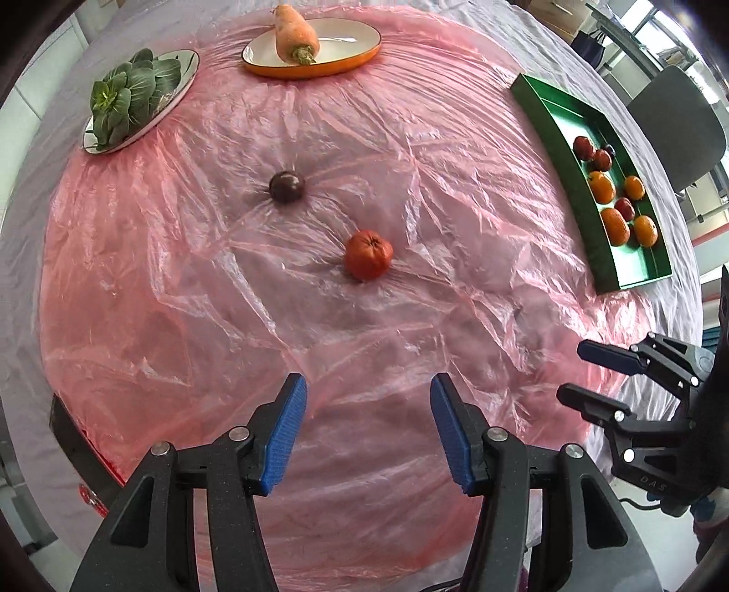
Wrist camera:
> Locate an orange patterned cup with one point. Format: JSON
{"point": null}
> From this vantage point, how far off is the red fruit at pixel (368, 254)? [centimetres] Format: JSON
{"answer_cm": 17.5}
